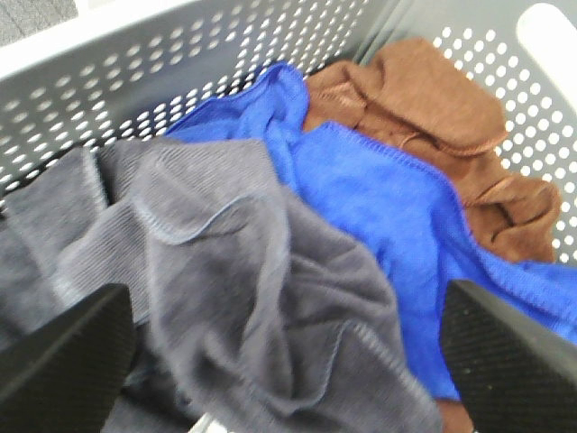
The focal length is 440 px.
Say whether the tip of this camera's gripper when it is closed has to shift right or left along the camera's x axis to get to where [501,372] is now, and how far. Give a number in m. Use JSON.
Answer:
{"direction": "right", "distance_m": 0.044}

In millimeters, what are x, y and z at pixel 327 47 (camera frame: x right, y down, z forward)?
(27, -100, 300)

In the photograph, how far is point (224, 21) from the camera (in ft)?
0.69

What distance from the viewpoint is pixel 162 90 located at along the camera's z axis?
0.765 ft

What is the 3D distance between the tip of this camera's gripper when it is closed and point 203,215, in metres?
0.10

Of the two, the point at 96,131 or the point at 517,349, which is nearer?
the point at 517,349

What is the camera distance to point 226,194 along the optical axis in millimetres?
219

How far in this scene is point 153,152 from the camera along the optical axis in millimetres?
198

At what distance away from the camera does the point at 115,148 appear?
0.24m

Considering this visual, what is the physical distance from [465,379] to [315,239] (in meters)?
0.15

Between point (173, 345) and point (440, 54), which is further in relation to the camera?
point (440, 54)

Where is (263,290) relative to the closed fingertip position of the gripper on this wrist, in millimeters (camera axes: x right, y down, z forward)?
(-10, 7, 65)

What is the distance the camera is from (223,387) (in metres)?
0.19

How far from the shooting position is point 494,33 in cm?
27.0

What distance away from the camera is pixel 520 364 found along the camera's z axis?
0.279ft

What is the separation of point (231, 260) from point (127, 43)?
10.5 centimetres

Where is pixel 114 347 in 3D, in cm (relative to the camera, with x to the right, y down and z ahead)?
(-4.1, 3.6, 10.6)

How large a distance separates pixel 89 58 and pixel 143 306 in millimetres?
108

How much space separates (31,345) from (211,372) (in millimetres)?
118

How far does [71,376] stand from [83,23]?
13.1cm

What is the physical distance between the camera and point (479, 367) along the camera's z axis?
0.10 metres

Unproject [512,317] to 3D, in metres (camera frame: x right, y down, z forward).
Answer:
(0.048, 0.026, 0.096)

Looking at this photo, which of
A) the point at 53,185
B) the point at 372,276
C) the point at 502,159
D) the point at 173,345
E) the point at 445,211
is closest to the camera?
the point at 173,345

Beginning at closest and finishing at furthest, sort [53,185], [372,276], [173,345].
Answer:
1. [173,345]
2. [53,185]
3. [372,276]

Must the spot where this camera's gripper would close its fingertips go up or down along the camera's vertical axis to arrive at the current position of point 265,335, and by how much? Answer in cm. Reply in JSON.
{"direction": "down", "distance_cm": 2.7}

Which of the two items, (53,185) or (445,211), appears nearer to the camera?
(53,185)

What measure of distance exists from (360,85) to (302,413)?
203 mm
